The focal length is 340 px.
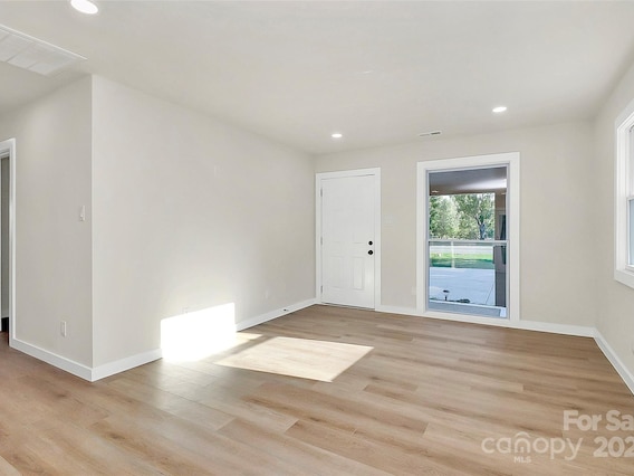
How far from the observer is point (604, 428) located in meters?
2.15

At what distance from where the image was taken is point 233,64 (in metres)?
2.68

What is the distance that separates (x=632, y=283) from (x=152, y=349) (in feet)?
13.7

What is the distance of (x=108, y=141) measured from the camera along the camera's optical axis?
118 inches

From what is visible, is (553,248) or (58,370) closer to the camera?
(58,370)

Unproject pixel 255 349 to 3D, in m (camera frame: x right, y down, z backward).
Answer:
(-0.66, 1.18, -3.66)

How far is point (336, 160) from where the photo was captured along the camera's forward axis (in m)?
5.73

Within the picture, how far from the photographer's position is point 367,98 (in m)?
3.38

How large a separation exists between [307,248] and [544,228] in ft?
11.1

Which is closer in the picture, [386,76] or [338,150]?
[386,76]

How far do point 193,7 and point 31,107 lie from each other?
8.58 feet

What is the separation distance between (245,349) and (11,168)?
3141mm

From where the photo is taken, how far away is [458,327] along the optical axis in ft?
14.6

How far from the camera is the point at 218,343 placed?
12.6 feet

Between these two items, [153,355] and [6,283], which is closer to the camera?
[153,355]

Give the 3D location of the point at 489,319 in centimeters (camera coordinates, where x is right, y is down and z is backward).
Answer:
(234, 109, -462)

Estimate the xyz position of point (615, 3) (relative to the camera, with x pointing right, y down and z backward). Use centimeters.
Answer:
(172, -135, -196)

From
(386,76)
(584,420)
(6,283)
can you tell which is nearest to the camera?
(584,420)

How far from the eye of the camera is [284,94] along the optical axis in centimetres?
328

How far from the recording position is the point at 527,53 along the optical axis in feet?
8.21

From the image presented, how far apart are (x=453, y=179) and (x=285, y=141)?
2506 mm

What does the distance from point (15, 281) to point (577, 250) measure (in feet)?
20.7

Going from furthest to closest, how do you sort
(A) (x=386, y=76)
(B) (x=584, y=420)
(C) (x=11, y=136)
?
(C) (x=11, y=136) → (A) (x=386, y=76) → (B) (x=584, y=420)
